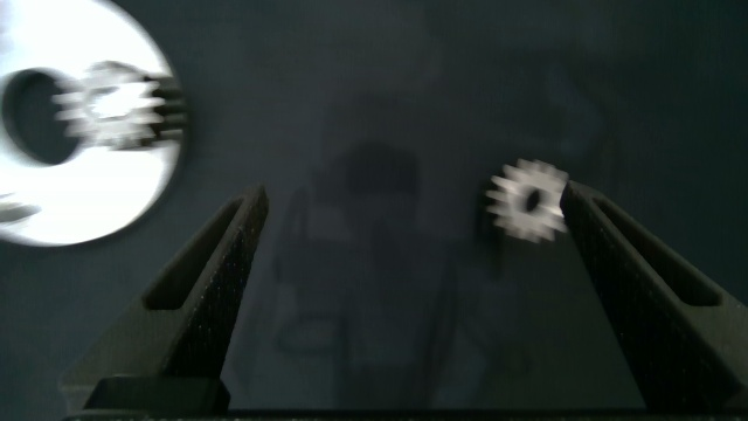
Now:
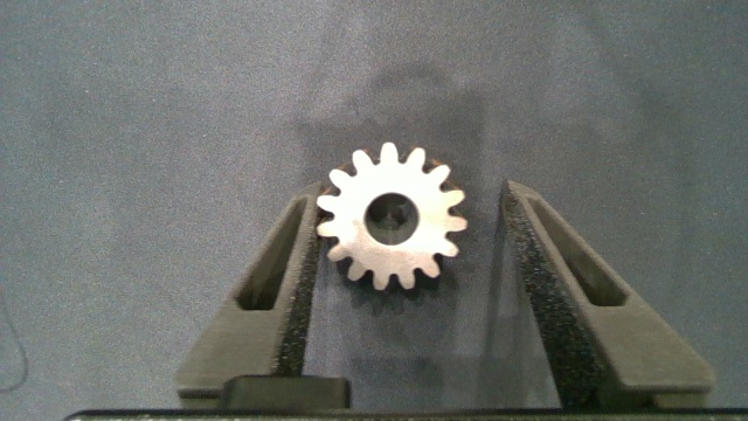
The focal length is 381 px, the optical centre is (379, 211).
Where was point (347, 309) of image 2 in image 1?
[474, 258]
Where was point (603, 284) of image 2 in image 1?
on the gripper
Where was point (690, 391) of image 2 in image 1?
on the gripper
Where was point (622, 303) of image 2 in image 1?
on the gripper
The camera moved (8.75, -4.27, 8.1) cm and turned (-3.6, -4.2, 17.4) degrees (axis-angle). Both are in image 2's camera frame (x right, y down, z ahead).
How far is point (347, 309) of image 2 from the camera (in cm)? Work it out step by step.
Match in image 1: (474, 258)
Lens distortion: small
Without the rotation = (474, 258) rotated by (3.6, 4.2, -17.4) degrees = (510, 200)
Shift in x = 510 - 347 = 163 px
Pixels from centre = 510 - 379 = 131 px
Depth = (focal length * move right - pixels from centre * move ahead) / shift = (381 * 8.75 - 131 * 8.1) / 163 = (3333.75 - 1061.1) / 163 = 2272.65 / 163 = 13.9 cm
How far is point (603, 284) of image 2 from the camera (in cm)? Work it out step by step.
Match in image 1: it moves with the camera, so can't triangulate
Estimated depth ≈ 8.5 cm
